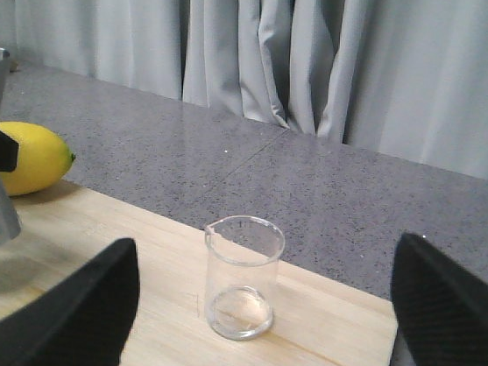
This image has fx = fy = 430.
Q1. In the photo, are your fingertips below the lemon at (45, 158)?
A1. Yes.

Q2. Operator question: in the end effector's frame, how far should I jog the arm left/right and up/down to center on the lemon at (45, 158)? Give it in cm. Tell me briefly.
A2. It's 18.9cm left and 6.5cm down in the gripper's frame.

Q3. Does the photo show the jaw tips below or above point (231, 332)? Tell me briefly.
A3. The jaw tips appear above point (231, 332) in the photo.

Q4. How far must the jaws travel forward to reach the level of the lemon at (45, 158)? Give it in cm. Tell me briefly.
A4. 24.6cm or so.

